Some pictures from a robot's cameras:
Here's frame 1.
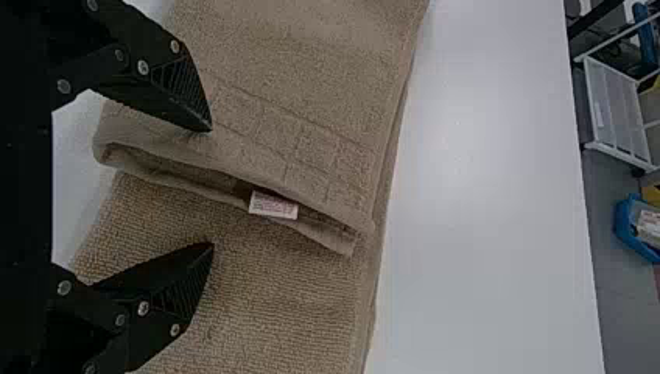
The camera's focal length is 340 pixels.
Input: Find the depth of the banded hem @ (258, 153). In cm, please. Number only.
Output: 19.9
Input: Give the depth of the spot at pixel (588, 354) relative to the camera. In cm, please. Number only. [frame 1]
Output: 25.7
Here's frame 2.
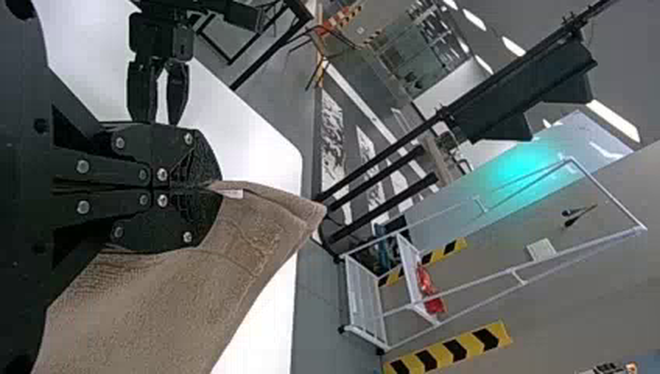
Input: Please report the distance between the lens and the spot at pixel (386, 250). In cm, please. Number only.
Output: 276.5
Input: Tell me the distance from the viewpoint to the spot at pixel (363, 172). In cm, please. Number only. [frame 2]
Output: 227.8
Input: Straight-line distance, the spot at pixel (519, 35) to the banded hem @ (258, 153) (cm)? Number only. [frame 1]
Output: 32.5
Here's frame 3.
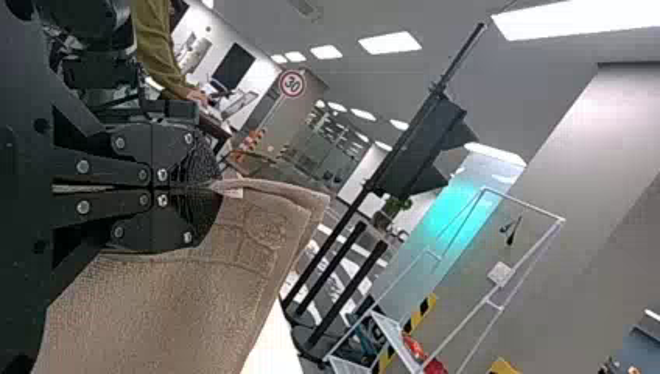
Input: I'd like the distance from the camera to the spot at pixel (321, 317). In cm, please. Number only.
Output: 284.7
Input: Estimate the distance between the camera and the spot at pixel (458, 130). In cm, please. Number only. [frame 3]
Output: 220.8
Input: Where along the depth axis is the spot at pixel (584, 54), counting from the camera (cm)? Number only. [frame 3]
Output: 296.2
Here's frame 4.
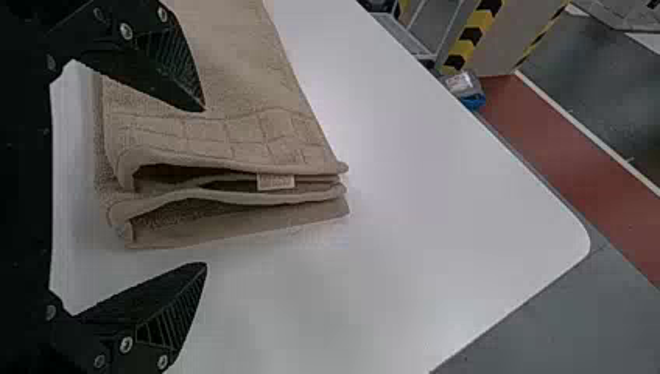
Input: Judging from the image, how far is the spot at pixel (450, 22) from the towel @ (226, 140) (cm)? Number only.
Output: 227.7
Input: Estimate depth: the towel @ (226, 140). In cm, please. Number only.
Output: 25.3
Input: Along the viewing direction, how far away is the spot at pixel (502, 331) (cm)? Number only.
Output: 116.7
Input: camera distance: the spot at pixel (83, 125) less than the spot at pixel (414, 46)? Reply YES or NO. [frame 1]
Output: YES
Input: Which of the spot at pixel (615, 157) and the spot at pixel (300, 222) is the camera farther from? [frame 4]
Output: spot at pixel (615, 157)
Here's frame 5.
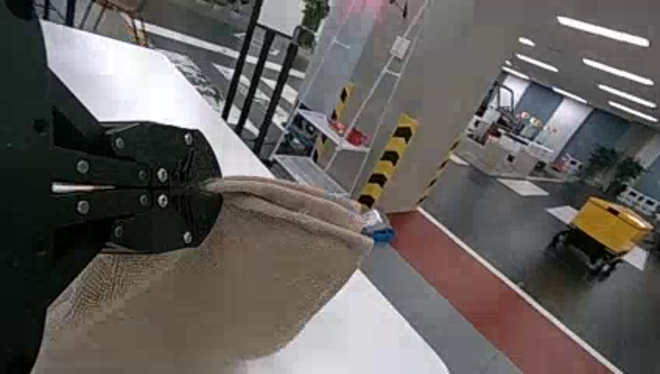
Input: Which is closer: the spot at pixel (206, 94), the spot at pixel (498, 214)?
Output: spot at pixel (206, 94)
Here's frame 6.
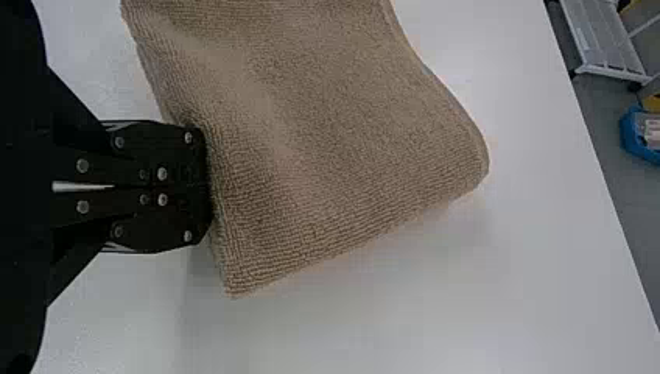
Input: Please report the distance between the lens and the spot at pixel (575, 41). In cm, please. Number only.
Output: 163.1
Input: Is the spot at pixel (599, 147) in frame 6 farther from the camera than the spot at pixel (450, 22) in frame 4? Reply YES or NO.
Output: NO
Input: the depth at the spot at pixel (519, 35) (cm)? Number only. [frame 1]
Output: 36.0
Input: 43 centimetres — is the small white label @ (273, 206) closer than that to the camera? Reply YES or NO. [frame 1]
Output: YES
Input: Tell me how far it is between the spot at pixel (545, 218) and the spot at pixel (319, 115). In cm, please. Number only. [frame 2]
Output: 252.0
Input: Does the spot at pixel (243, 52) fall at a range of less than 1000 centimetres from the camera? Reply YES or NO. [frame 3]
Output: YES
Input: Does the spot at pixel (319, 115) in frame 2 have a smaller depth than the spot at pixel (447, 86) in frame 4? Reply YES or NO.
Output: NO
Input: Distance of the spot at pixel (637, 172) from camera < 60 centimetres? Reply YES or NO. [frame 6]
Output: NO
